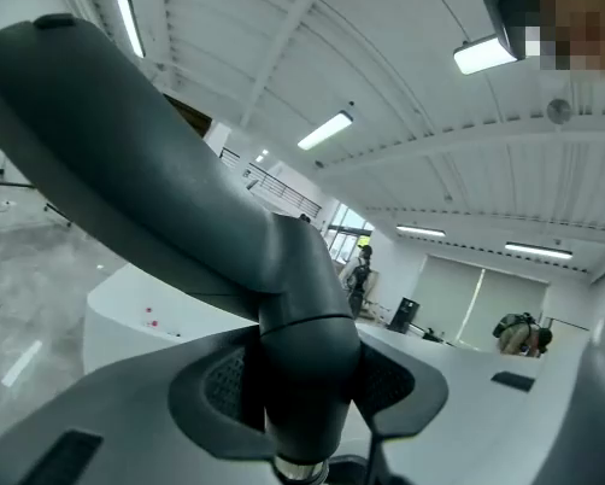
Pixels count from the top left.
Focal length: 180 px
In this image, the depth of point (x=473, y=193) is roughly 2.182 m.
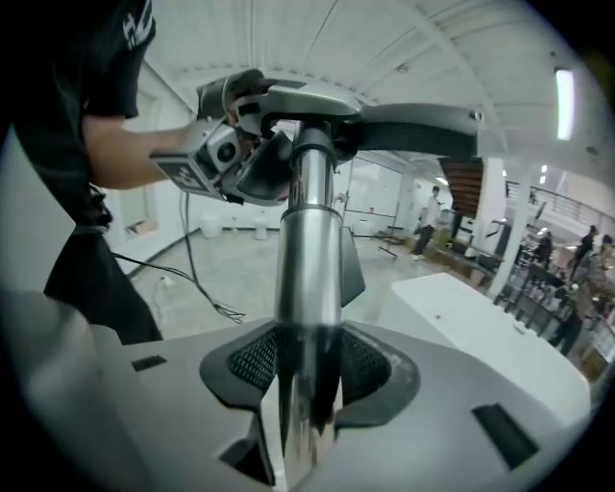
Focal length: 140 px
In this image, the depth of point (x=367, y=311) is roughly 1.350 m.
